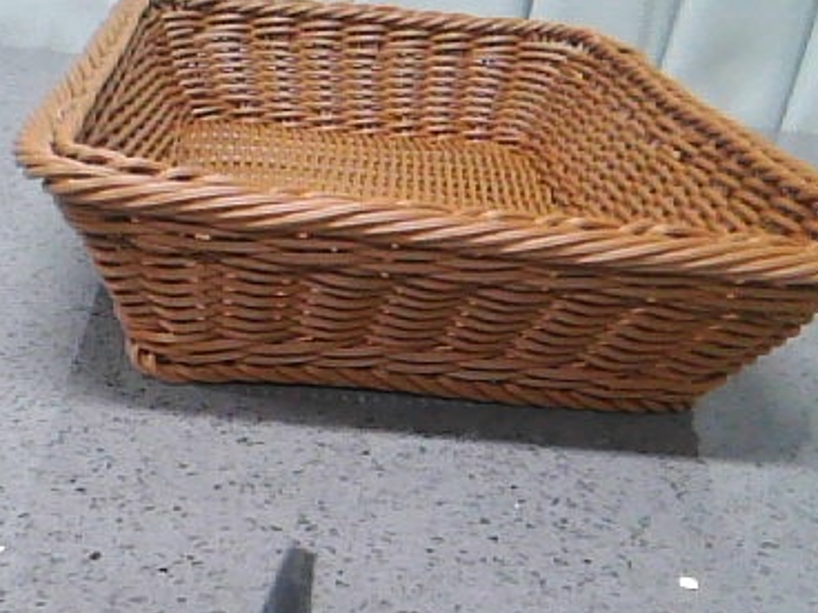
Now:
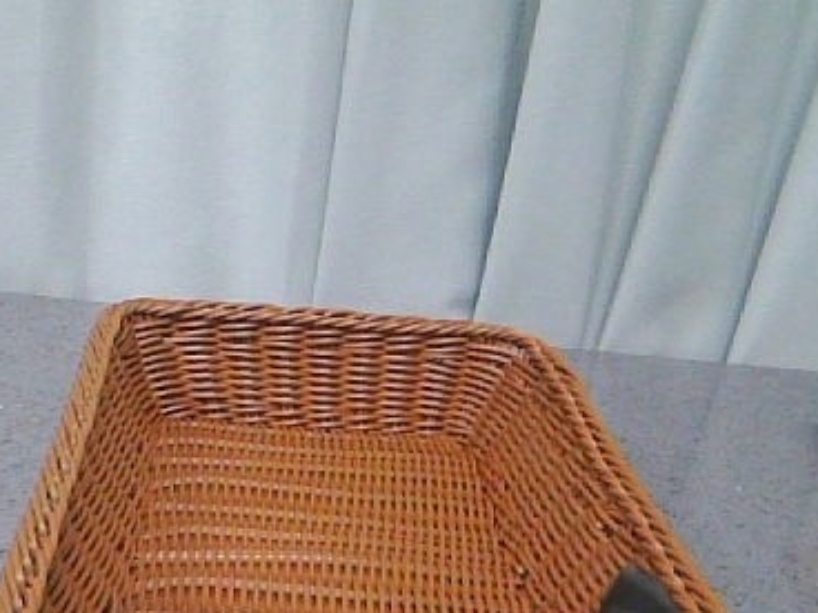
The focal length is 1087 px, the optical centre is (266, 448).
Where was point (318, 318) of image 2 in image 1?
[360, 12]
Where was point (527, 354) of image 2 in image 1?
[586, 46]
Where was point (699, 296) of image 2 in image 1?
[754, 55]
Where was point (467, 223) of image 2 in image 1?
out of view
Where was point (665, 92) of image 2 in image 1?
out of view
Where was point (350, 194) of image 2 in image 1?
out of view
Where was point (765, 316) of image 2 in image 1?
out of view
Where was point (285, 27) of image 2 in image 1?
out of view
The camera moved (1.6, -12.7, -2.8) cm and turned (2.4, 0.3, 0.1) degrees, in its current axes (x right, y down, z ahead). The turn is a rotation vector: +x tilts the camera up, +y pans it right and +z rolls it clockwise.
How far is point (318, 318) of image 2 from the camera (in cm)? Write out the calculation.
Same point in image 1: (360, 12)
Lens distortion: small
Corrected for the turn = (360, 12) rotated by (-2.4, -0.3, -0.1) degrees = (352, 64)
Parallax in y = 64 - 318 = -254 px
Pixels from centre = 64 - 448 = -384 px
Depth = (focal length * move down - pixels from centre * move ahead) / parallax = (1087 * (-12.7) - (-384) * (-2.8)) / (-254) = (-13804.9 - 1075.2) / (-254) = -14880.1 / (-254) = 58.6 cm
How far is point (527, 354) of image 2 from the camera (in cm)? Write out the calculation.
Same point in image 1: (586, 46)
Lens distortion: small
Corrected for the turn = (586, 46) rotated by (-2.4, -0.3, -0.1) degrees = (575, 97)
Parallax in y = 97 - 354 = -257 px
Pixels from centre = 97 - 448 = -351 px
Depth = (focal length * move down - pixels from centre * move ahead) / parallax = (1087 * (-12.7) - (-351) * (-2.8)) / (-257) = (-13804.9 - 982.8) / (-257) = -14787.7 / (-257) = 57.5 cm
